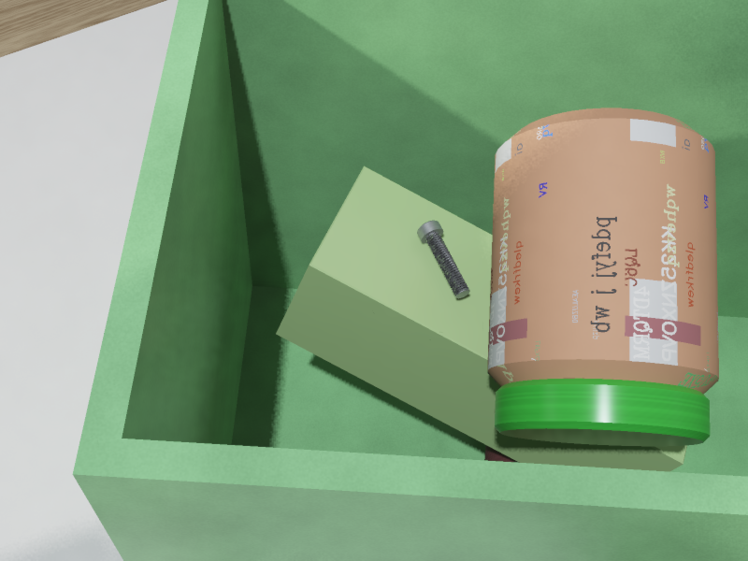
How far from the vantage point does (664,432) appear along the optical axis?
0.927ft

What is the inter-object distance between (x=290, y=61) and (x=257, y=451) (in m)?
0.188

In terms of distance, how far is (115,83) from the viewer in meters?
0.593

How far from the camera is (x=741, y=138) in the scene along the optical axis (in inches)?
15.78

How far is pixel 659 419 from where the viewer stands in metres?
0.281

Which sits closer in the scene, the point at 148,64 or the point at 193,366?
the point at 193,366

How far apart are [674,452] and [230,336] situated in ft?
0.652

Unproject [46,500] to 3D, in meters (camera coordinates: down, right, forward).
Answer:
(0.104, -0.154, 0.451)

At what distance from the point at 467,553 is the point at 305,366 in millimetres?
232

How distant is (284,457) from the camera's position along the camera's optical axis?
23.7 cm

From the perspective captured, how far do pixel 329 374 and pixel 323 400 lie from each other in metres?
0.015

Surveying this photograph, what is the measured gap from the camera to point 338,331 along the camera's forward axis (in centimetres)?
37.4

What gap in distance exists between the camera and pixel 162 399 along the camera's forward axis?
28.6cm

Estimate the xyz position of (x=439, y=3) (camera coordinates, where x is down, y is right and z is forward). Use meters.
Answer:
(-0.100, 0.024, 0.347)

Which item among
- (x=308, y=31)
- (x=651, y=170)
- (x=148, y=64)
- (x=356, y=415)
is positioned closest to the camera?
(x=651, y=170)

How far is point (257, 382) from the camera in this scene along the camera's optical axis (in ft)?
1.595

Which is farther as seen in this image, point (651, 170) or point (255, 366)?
point (255, 366)
